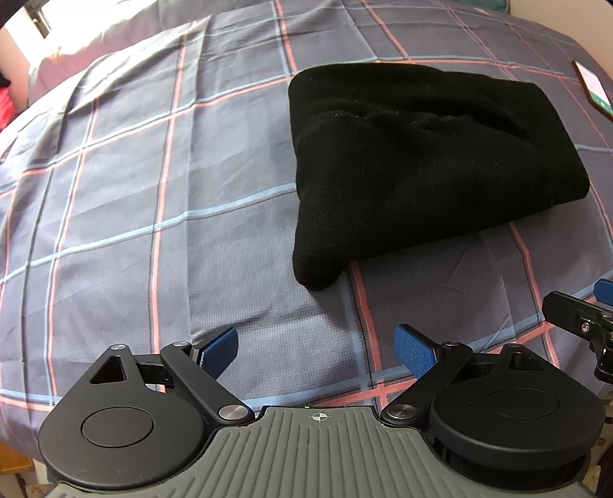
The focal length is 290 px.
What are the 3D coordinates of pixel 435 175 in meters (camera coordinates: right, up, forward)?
(0.073, 0.052, 0.160)

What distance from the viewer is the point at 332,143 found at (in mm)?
168

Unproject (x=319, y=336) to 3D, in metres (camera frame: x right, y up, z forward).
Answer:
(0.002, -0.050, 0.183)

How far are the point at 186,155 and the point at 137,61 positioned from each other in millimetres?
273

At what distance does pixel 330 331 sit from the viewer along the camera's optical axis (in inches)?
7.22

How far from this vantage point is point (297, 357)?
179 millimetres

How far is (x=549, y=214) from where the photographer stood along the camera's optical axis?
192 mm

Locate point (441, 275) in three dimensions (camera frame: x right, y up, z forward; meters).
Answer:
(0.087, -0.011, 0.187)

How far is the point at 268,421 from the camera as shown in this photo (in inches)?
2.41

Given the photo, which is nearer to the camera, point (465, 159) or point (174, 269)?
point (465, 159)

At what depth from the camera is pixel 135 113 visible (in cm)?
29.1

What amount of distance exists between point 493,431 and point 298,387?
0.474 ft

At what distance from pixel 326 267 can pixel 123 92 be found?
412mm

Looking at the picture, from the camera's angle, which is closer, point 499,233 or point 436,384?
point 436,384

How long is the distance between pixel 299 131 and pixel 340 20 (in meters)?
0.290

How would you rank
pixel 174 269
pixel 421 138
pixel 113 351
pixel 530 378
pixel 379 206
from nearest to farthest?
1. pixel 530 378
2. pixel 113 351
3. pixel 379 206
4. pixel 421 138
5. pixel 174 269

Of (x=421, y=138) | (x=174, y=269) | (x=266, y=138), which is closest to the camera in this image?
(x=421, y=138)

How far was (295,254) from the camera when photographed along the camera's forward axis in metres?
0.174

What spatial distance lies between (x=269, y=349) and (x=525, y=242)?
0.214 m

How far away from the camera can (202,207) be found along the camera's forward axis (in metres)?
0.230

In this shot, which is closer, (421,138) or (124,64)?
(421,138)

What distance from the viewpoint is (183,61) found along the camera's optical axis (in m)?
0.309

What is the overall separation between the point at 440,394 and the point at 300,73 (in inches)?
9.59
